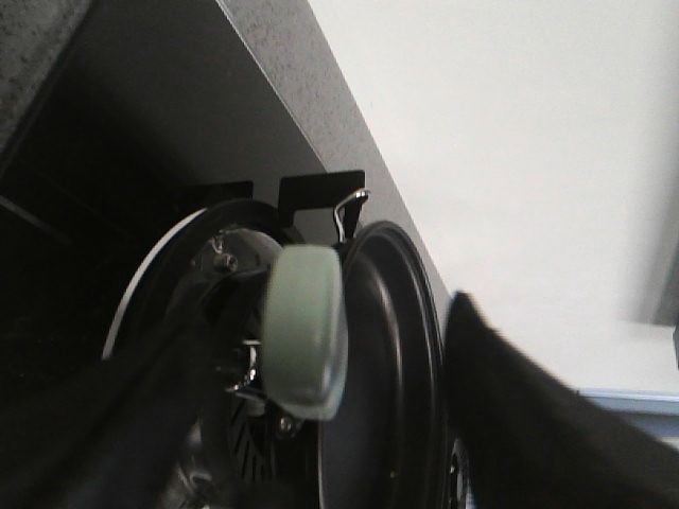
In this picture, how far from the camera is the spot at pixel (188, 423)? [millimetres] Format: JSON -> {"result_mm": 107}
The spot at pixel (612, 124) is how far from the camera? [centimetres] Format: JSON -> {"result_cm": 43.7}
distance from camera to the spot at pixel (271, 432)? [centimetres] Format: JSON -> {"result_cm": 17.7}
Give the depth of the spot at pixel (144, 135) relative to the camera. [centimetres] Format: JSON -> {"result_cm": 22.1}
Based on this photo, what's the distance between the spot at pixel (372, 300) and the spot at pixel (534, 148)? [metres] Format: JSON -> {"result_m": 0.279}
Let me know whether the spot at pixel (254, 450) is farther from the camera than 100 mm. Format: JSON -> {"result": true}
